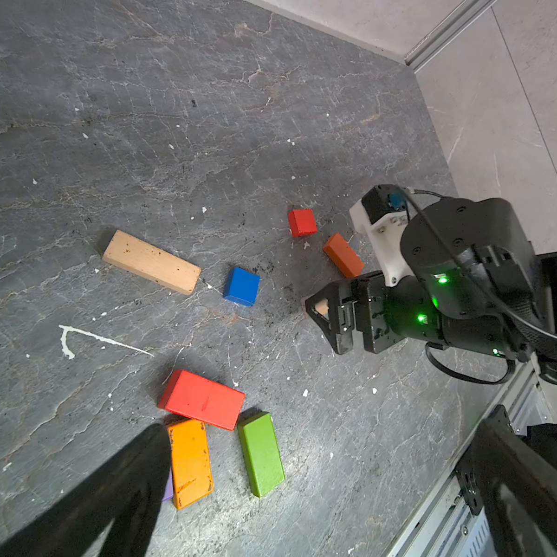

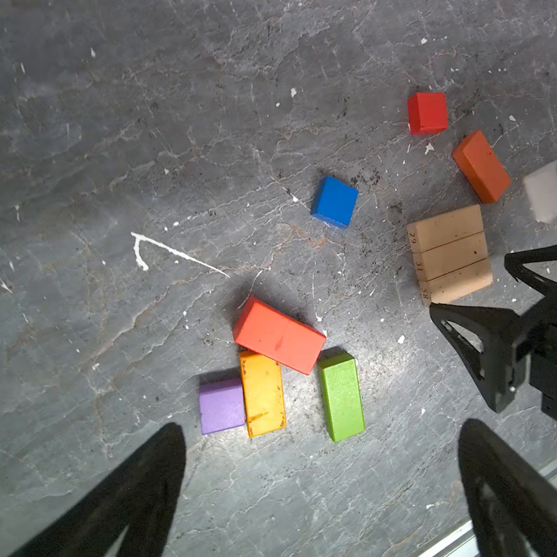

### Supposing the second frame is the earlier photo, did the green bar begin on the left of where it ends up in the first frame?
no

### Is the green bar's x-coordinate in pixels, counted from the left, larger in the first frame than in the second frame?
no

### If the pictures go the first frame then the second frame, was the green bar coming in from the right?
no

